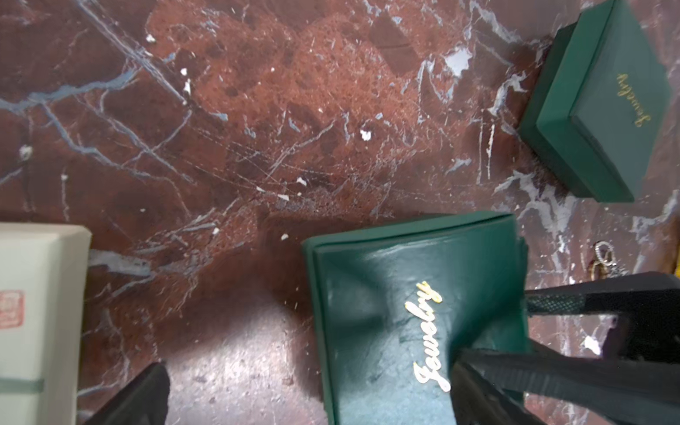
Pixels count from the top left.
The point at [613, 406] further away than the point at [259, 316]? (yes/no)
no
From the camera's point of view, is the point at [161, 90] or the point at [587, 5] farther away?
Looks like the point at [587, 5].
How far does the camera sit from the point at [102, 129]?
It's about 10.1 cm away.
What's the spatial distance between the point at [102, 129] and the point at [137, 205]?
Somewhere around 2.9 cm.
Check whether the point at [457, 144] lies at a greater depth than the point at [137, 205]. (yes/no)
yes
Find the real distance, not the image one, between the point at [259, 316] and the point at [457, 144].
I'd say 14.5 cm.
